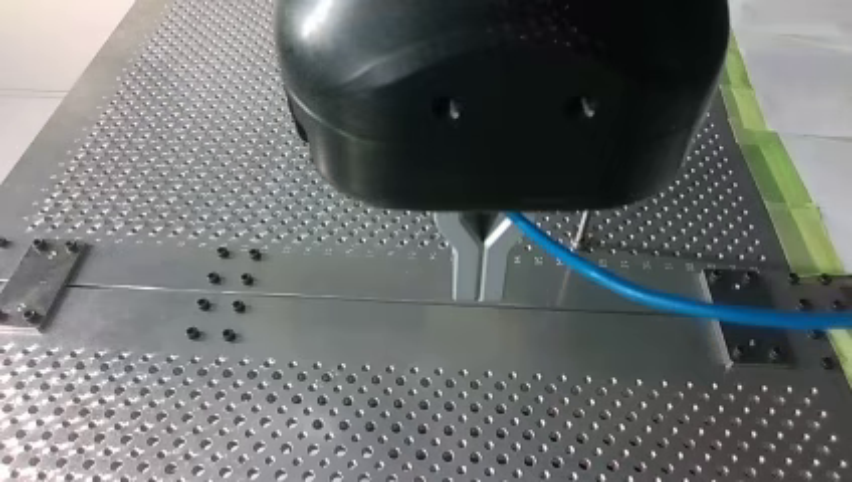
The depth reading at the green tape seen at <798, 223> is 61 cm.
